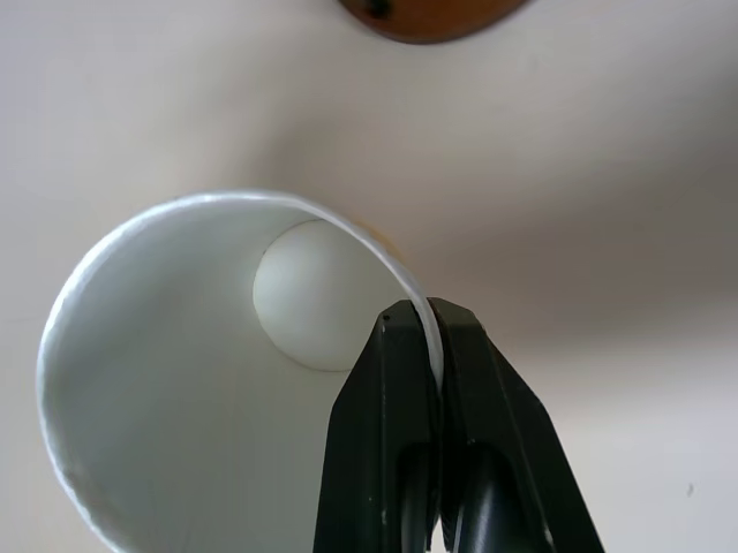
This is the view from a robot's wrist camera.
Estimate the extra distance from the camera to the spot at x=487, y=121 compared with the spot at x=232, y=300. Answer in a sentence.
From the viewpoint, the spot at x=487, y=121 is farther than the spot at x=232, y=300 by approximately 0.9 inches.

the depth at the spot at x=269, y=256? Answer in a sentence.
Measured from the camera, the spot at x=269, y=256 is 5.9 inches away.

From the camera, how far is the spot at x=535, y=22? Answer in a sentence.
The spot at x=535, y=22 appears at a camera distance of 6.0 inches.

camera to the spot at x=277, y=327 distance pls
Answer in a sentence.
Seen from the camera, the spot at x=277, y=327 lies at a depth of 6.1 inches.

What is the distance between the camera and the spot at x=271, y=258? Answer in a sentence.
Looking through the camera, the spot at x=271, y=258 is about 5.9 inches away.

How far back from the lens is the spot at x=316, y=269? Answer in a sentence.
Relative to the camera, the spot at x=316, y=269 sits at a depth of 5.9 inches.

